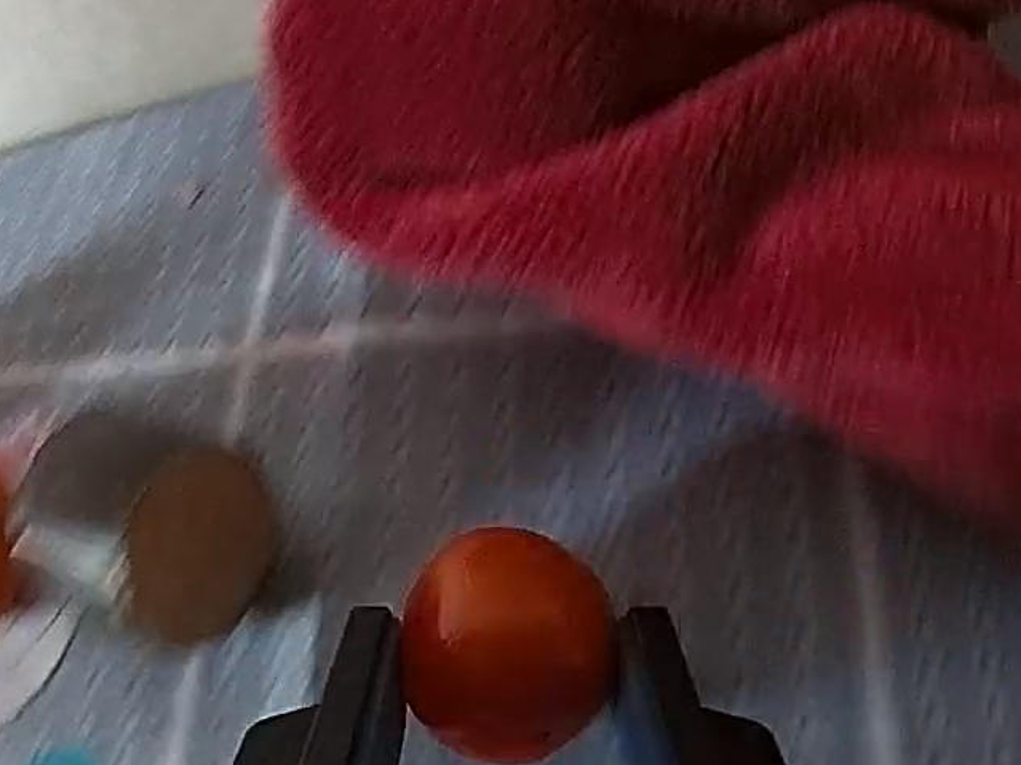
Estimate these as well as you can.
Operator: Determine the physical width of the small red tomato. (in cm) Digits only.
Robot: 2.5
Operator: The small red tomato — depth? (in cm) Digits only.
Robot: 10.9
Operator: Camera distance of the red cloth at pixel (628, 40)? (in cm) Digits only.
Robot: 12.4
